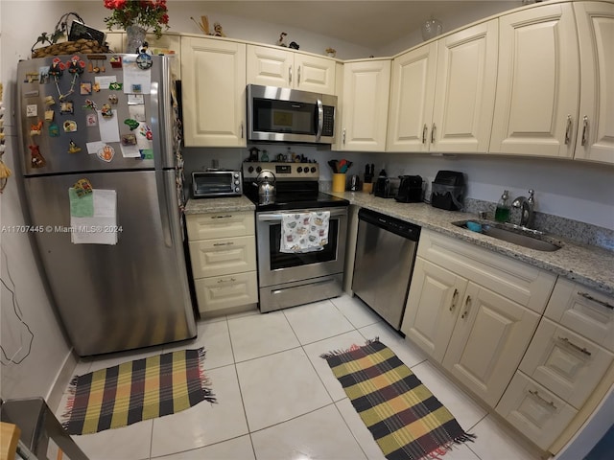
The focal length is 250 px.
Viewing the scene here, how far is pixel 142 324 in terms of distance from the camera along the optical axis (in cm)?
162

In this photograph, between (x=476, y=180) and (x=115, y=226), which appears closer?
(x=115, y=226)

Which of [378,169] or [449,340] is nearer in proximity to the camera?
[449,340]

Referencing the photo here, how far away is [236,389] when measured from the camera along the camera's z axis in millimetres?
1465

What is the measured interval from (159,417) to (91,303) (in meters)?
0.75

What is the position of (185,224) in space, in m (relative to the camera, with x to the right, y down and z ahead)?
(-0.85, -0.04, 1.77)

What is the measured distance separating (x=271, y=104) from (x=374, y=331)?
6.39ft

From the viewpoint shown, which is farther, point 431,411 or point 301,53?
point 301,53

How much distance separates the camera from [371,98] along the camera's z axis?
2.22 meters

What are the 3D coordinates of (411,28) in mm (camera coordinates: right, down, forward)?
(925, -1794, 2252)

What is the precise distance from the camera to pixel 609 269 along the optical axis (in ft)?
3.38

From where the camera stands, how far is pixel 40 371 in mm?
1287

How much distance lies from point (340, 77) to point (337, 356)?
227 centimetres

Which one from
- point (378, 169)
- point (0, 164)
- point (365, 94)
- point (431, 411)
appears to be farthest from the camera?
point (378, 169)

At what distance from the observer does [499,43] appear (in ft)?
4.67

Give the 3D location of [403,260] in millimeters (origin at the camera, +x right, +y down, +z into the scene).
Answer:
(666, 209, 1752)

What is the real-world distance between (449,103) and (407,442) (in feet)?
6.59

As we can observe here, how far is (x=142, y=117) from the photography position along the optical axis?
1.31m

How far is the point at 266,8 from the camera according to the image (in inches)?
79.3

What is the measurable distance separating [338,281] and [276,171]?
46.4 inches

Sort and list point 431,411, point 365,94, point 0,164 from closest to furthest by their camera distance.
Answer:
point 0,164 < point 431,411 < point 365,94

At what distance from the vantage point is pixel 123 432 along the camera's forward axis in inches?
48.5

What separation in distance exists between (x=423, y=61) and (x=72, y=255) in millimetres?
2581
